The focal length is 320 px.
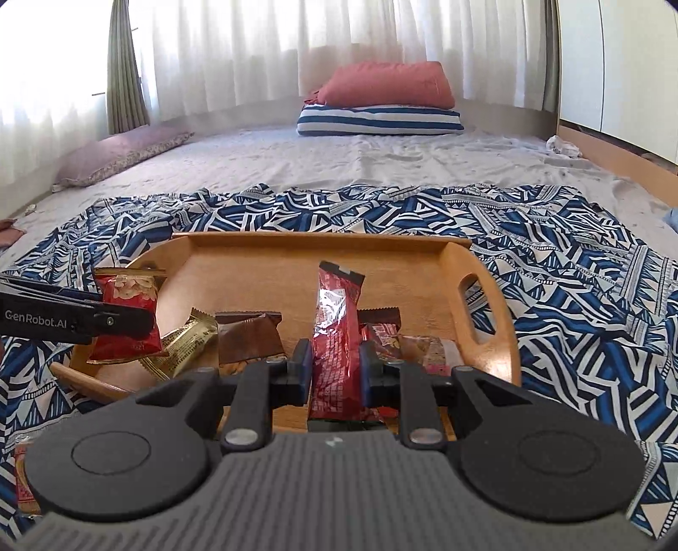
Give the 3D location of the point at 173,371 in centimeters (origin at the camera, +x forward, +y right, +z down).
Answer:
(20.7, -12.2, 7.6)

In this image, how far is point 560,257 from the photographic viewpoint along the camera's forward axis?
0.327m

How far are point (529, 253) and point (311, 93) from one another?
1.348 metres

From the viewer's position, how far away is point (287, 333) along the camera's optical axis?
10.05 inches

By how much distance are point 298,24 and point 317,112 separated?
0.594 m

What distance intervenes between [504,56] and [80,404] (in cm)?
186.0

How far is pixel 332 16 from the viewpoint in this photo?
116.0 centimetres

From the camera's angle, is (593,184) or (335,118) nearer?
(593,184)

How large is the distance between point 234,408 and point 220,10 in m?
1.806

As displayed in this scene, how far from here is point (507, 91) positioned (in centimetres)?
124.6

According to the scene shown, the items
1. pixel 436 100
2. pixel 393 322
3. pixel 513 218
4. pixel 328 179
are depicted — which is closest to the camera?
pixel 393 322

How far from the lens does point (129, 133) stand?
48.08 inches

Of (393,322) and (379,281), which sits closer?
(393,322)

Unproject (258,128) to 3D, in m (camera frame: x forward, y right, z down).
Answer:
(1.445, -0.390, -0.713)

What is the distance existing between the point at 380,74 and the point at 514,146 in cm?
59.1

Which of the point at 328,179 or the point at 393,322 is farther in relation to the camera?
the point at 328,179

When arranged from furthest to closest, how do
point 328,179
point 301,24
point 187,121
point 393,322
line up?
point 187,121 > point 301,24 > point 328,179 > point 393,322

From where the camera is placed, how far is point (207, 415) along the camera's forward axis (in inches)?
2.75

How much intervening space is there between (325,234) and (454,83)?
1393 millimetres

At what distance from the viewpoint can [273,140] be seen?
1104mm

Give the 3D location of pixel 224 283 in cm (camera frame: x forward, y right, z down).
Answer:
(32.0, -11.7, 1.4)

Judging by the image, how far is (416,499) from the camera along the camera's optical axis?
4.0 cm

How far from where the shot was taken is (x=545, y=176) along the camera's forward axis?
25.67 inches
